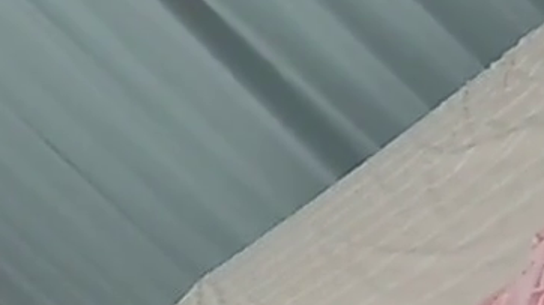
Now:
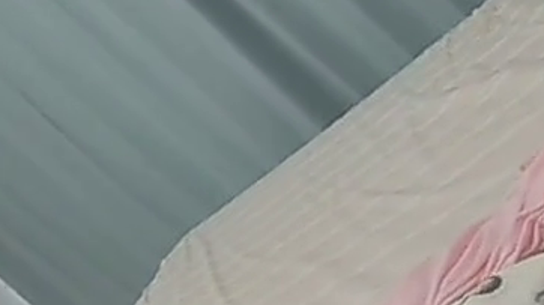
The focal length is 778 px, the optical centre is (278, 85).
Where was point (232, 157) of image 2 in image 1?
[249, 205]
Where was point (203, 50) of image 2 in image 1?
[220, 95]
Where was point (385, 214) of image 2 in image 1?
[399, 273]
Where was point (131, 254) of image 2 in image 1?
[143, 296]
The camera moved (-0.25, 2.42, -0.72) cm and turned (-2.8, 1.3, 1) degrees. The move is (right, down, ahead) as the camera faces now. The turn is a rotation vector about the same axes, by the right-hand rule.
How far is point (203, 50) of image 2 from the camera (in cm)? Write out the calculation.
Same point in image 1: (220, 95)
Lens distortion: small
Without the rotation = (220, 95) rotated by (2.8, -1.3, -1) degrees = (202, 58)
Disparity in y = 58 - 50 = 8 px, too small to triangulate
Depth by eye: about 211.0 cm
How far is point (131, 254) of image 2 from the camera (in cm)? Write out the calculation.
Same point in image 1: (143, 296)
Lens distortion: too large to triangulate
Depth by eye: about 270.2 cm
